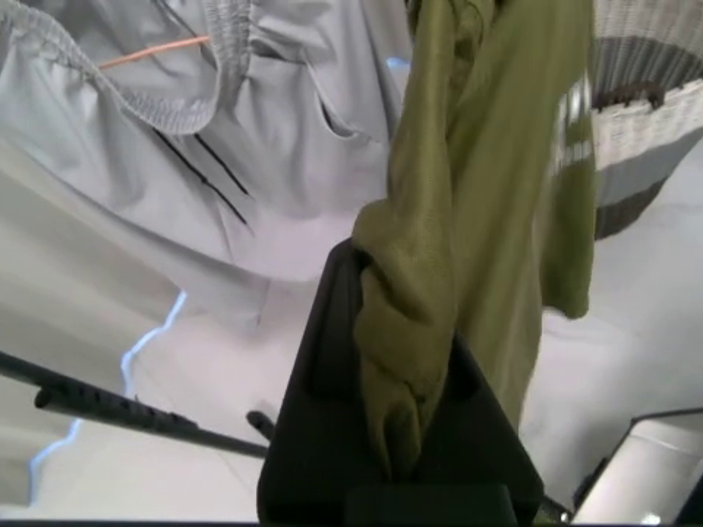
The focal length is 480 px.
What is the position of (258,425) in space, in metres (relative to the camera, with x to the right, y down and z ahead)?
(-0.232, 0.405, 1.170)

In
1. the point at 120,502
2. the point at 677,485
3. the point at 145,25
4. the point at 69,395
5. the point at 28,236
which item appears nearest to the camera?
the point at 145,25

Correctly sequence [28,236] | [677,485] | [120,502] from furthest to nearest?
[120,502], [28,236], [677,485]

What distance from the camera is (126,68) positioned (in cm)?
44.9

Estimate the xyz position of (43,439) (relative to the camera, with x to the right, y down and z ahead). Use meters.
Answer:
(-0.892, 0.511, 1.314)

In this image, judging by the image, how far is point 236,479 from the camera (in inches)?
45.53

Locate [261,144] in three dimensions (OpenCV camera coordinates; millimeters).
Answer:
(-97, -128, 506)

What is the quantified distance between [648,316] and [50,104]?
1.153m

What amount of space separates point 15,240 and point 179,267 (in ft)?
1.948

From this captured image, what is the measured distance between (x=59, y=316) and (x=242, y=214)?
2.844 feet

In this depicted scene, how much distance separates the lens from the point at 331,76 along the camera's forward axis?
1.468 ft

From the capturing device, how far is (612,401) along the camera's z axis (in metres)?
0.999

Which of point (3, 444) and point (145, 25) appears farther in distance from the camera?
point (3, 444)

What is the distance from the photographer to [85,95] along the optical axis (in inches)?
17.74

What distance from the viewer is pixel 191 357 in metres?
1.372

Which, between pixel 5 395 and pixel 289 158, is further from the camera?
pixel 5 395

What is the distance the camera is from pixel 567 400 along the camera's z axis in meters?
1.025

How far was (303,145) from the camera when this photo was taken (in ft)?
1.715

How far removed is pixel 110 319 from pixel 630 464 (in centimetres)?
125.9

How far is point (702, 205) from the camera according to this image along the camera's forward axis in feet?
3.729

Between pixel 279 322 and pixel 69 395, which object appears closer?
pixel 69 395

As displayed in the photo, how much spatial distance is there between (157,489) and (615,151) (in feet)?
4.274

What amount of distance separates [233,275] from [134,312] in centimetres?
74.2
